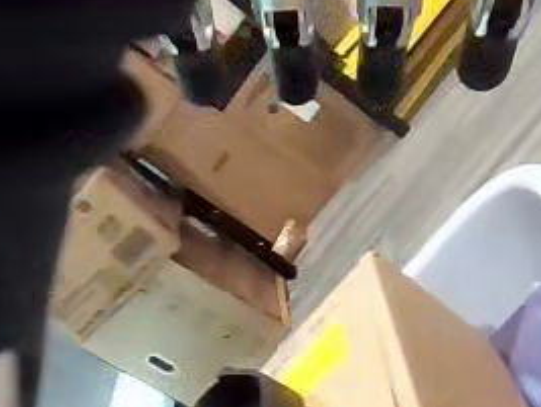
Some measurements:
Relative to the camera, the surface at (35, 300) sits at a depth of 0.07 meters.
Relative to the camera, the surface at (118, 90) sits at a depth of 0.07 meters.
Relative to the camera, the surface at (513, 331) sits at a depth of 0.31 meters.
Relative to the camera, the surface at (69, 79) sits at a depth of 0.06 meters.
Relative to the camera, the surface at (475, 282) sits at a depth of 0.38 meters.
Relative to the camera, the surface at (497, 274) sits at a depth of 0.38 meters.
